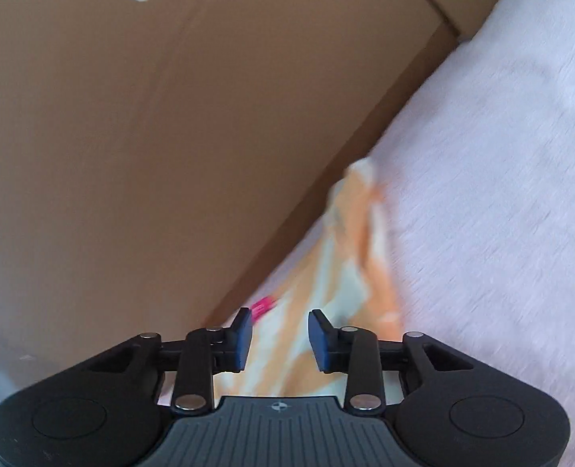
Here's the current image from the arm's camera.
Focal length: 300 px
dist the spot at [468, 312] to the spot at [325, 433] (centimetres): 7.8
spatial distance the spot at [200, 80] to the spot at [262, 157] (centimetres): 9.8
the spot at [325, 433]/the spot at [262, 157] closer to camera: spot at [325, 433]
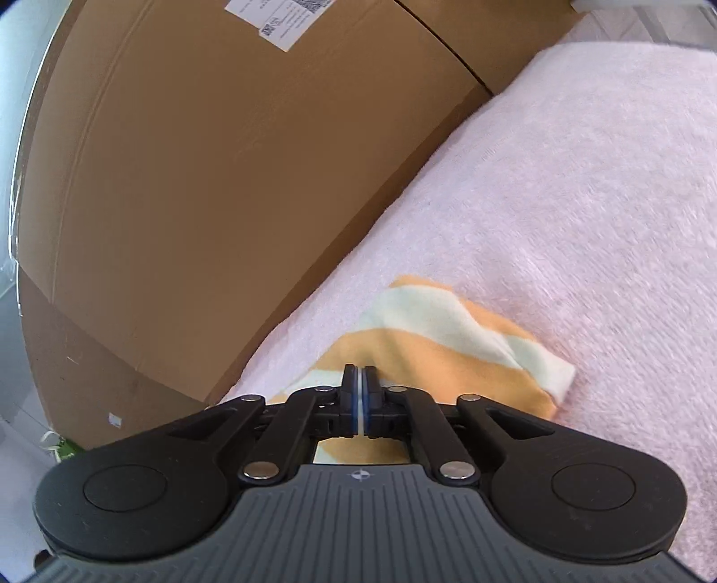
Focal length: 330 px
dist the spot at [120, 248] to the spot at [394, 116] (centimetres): 44.7
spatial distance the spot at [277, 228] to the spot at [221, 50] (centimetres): 25.2
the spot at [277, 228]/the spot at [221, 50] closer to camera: spot at [221, 50]
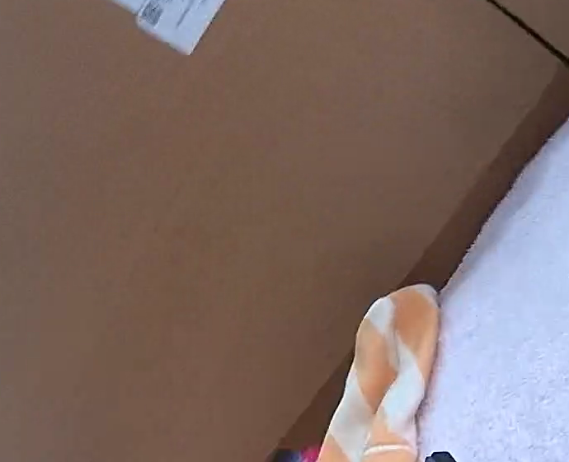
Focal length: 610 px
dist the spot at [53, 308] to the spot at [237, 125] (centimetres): 17.9
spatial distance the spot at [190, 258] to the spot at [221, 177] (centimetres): 5.5
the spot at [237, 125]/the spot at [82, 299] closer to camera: spot at [237, 125]
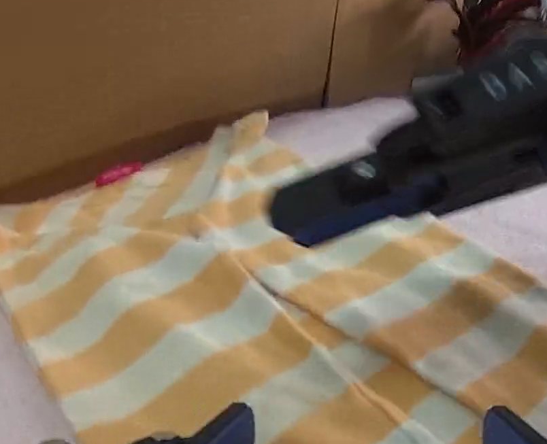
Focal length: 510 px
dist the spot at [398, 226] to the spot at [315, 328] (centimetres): 10.2
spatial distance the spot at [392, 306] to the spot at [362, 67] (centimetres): 44.6
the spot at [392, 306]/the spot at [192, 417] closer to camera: spot at [192, 417]
